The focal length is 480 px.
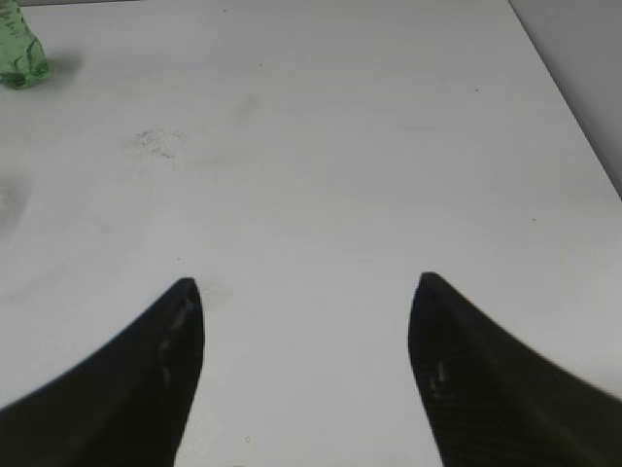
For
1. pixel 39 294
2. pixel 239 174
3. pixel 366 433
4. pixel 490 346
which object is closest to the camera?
pixel 490 346

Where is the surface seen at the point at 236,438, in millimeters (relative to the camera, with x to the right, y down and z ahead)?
(-49, 143, 310)

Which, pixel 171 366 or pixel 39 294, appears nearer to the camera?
pixel 171 366

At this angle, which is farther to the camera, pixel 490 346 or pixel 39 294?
pixel 39 294

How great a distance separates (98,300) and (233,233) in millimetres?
115

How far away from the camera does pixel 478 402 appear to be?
0.085m

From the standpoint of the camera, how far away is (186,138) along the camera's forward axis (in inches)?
18.74

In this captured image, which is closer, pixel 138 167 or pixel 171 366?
pixel 171 366

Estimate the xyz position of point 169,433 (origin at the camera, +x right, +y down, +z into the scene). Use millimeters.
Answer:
(-28, 42, 93)

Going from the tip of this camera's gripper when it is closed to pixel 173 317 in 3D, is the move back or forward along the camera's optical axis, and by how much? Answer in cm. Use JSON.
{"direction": "back", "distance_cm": 2.7}

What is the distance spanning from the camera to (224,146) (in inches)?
18.44

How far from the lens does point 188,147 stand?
468 millimetres

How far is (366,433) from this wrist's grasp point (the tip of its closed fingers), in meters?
0.224

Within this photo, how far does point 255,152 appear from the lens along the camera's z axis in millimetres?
463

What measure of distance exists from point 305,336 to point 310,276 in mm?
49

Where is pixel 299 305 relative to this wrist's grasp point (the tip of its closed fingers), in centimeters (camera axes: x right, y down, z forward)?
(-0.9, 4.3, 24.4)

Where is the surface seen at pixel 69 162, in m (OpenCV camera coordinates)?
(-0.233, -0.050, 0.459)

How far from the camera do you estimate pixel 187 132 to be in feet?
1.577

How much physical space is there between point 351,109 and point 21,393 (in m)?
0.374

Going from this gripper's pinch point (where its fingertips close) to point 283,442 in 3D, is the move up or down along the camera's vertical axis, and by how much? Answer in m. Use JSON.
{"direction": "down", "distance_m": 0.120}

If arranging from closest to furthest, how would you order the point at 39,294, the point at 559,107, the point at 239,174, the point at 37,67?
the point at 39,294 < the point at 239,174 < the point at 559,107 < the point at 37,67

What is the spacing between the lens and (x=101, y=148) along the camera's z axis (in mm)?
470

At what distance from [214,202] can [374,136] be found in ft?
0.559

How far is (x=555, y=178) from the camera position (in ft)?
1.432

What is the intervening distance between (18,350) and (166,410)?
32.3 cm

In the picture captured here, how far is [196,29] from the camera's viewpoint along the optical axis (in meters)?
0.590

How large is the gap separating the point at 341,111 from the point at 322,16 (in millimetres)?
179
